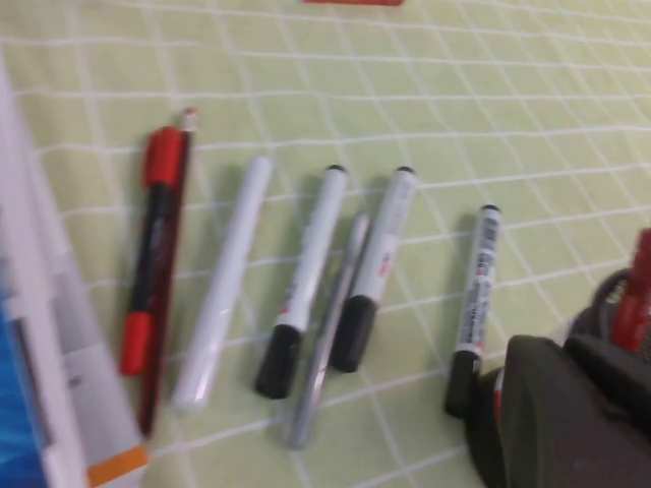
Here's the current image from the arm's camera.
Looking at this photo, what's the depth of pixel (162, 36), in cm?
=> 39.1
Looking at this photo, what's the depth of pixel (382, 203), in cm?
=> 36.2
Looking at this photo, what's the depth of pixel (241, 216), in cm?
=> 31.9
